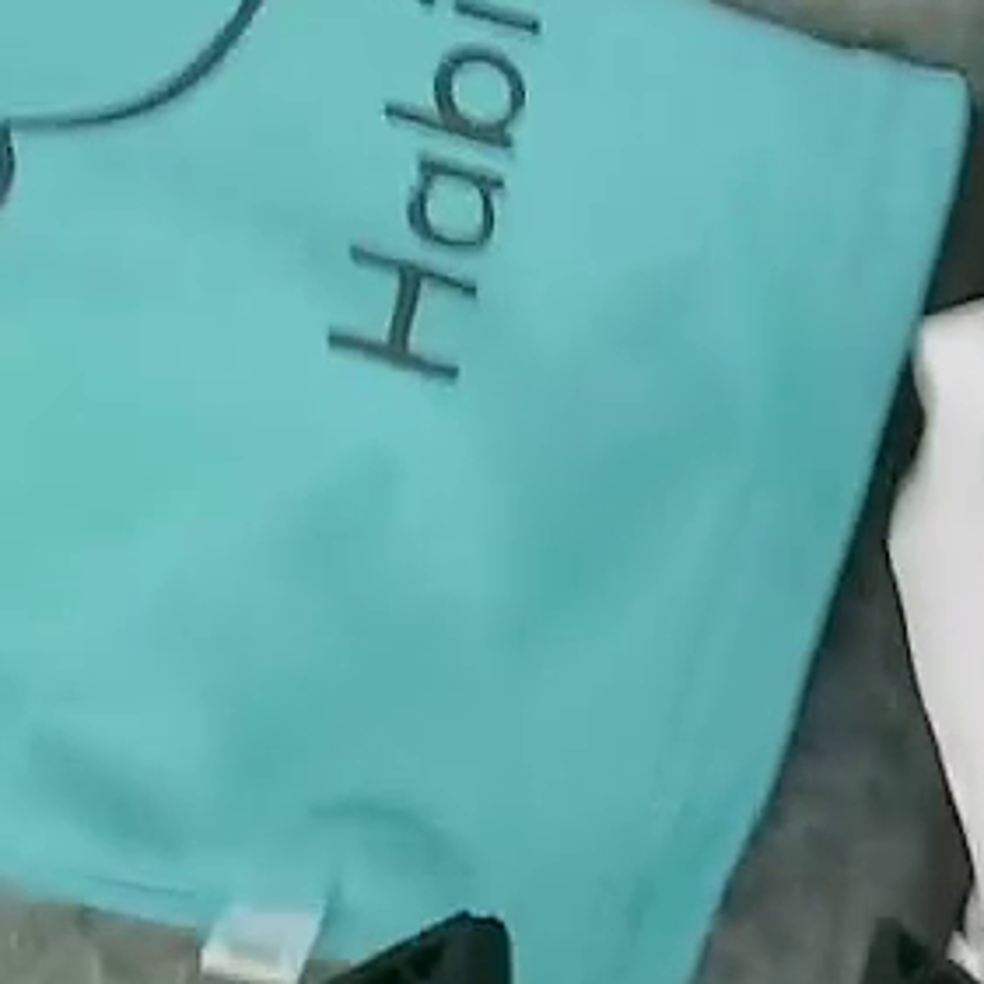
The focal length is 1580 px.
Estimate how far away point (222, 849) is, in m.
0.24
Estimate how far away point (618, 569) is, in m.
0.24
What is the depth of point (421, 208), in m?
0.23
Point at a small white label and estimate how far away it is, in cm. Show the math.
Position in the image: (264, 943)
Endpoints: (215, 925), (313, 952)
Size in the image = √((313 - 215)² + (952 - 925)²) = 102 px
True size ≈ 1.5 cm
Distance = focal length · true size / size in the image = 1580 · 1.5 / 102 = 23.2 cm
